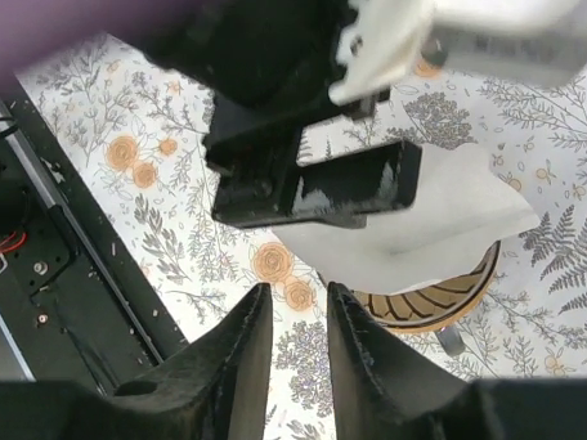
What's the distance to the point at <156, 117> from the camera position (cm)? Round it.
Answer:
55 centimeters
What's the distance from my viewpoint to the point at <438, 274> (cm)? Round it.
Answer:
27 centimeters
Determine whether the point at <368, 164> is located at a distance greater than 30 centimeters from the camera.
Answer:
No
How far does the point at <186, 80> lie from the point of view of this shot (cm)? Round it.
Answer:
55 centimeters
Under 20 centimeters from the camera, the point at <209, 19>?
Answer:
Yes
